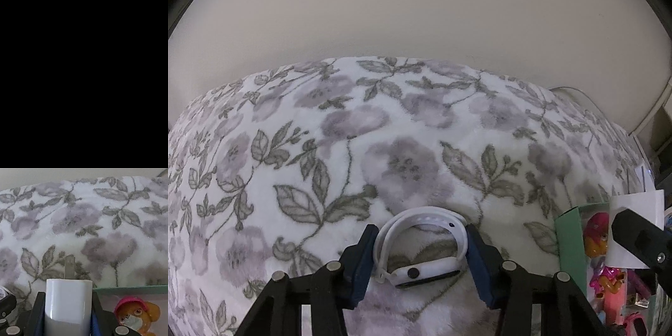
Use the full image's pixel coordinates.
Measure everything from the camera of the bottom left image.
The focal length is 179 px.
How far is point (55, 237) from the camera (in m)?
0.259
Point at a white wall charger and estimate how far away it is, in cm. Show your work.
Pixel: (67, 318)
Endpoints: (44, 314), (90, 316)
Size in pixels = √((90 - 44)² + (316 - 314)²) = 46 px
Actual size ≈ 2.6 cm
Depth = focal length · actual size / size in pixels = 179 · 2.6 / 46 = 10.1 cm
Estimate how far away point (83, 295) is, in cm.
9.9
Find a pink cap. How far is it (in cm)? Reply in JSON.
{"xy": [129, 300], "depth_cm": 14.7}
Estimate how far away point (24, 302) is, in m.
0.214
